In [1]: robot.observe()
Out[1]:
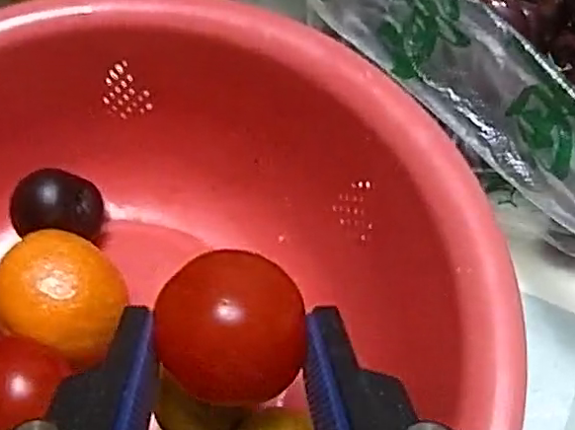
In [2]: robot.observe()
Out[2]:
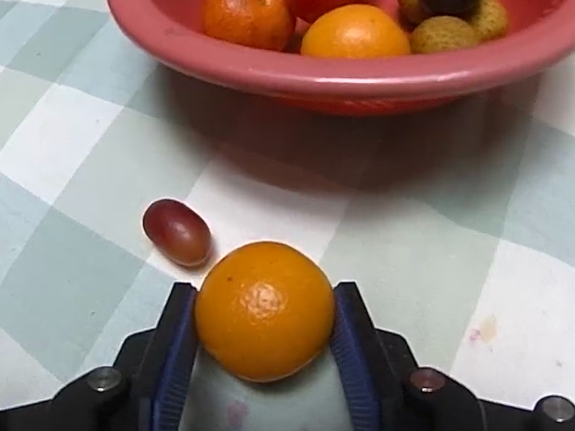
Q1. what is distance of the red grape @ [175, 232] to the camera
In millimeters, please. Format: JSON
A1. {"result_mm": 140}

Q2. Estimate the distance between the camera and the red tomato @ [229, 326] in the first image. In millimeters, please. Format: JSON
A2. {"result_mm": 110}

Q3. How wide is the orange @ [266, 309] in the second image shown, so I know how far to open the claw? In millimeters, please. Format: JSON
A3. {"result_mm": 36}

